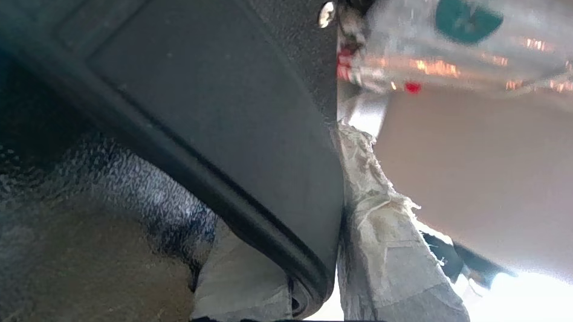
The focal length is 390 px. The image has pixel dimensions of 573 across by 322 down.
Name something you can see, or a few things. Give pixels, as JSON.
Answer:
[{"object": "black panel", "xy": [199, 96]}]

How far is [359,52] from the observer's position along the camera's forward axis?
0.59 meters

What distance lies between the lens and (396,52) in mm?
597

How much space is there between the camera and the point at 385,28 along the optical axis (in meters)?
0.58

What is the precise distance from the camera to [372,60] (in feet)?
1.99

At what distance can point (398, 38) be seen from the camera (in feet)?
1.94
